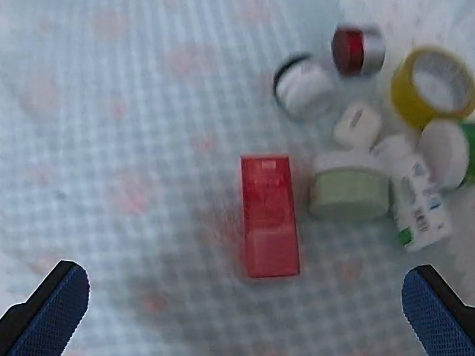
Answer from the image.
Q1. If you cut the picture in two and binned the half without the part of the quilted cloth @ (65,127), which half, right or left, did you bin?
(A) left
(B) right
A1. (B)

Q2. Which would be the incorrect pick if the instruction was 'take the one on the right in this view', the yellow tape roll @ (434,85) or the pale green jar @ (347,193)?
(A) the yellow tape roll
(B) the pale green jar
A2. (B)

